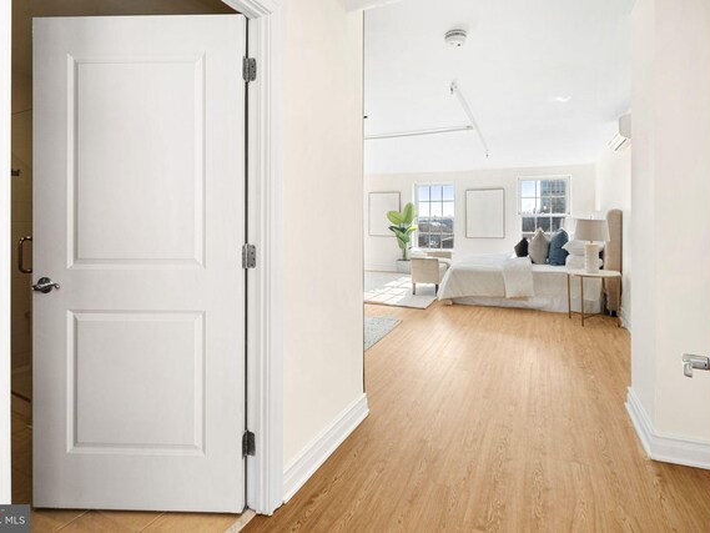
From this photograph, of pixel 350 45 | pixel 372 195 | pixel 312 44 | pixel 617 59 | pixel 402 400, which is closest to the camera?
pixel 312 44

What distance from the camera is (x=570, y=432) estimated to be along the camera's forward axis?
2435 millimetres

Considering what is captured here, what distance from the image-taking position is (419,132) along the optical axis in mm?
6521

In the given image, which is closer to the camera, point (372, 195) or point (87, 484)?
point (87, 484)

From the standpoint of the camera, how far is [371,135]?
6771 mm

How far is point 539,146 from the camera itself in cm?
745

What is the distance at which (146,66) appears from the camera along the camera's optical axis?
5.35ft

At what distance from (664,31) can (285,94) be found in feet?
5.92

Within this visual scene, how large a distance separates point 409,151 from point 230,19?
264 inches

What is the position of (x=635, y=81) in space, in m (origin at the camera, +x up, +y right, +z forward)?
(1.06, 1.61, 2.59)

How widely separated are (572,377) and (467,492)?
6.17 feet

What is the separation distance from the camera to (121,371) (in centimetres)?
166

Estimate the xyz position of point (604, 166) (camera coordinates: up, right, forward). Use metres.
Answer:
(1.68, 4.20, 7.62)

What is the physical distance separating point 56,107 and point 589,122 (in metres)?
6.09

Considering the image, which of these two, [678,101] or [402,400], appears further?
[402,400]

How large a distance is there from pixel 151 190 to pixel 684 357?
1.66 metres

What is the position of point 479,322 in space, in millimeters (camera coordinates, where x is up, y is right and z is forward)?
(-661, 1465, 5277)

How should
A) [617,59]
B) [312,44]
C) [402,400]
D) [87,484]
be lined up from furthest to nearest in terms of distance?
[617,59]
[402,400]
[312,44]
[87,484]

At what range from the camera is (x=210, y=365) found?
167 cm

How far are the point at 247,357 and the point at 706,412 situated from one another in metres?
2.11

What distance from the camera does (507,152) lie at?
7.98m

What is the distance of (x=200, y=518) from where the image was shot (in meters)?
1.67

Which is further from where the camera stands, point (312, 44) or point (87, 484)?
point (312, 44)
